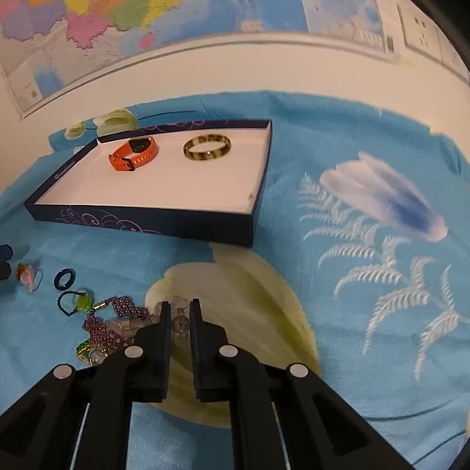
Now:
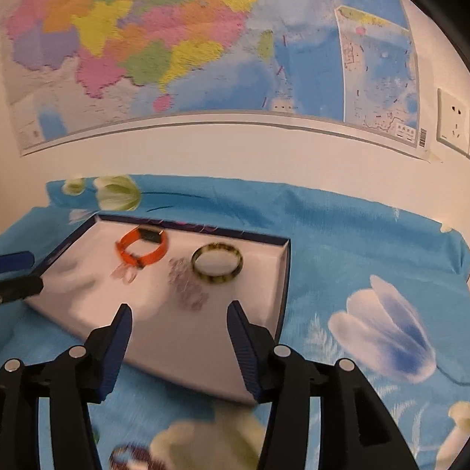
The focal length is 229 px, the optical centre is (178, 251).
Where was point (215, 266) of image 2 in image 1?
[204, 147]
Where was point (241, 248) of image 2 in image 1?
[229, 135]
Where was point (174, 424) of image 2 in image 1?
[170, 270]
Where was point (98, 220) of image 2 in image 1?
[99, 142]
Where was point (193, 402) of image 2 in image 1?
[190, 245]
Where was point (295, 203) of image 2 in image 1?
[278, 105]
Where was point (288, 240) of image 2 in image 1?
[269, 122]
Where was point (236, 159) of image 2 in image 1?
[219, 75]
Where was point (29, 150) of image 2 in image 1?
[29, 111]
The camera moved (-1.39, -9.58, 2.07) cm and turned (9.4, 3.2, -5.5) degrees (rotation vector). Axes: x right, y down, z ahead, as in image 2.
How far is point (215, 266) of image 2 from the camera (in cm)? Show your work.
Same point in image 1: (204, 147)
Lens distortion: too large to triangulate
Depth by eye ≈ 26.5 cm
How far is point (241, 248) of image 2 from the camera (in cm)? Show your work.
Same point in image 1: (229, 135)
Lens distortion: too large to triangulate
Depth by eye ≈ 27.3 cm
